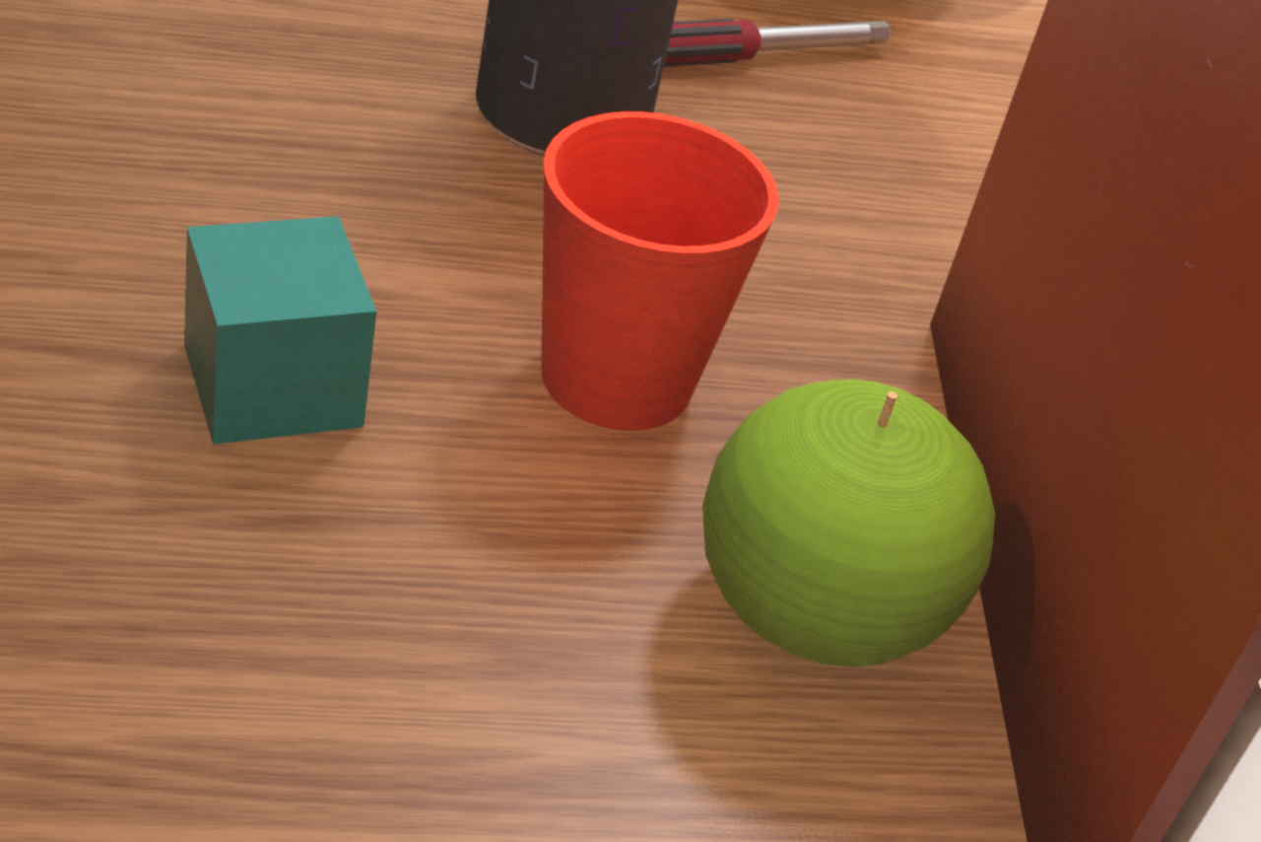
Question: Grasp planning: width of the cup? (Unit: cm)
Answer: 6.0

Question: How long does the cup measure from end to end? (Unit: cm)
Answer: 9.5

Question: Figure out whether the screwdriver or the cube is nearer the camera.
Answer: cube

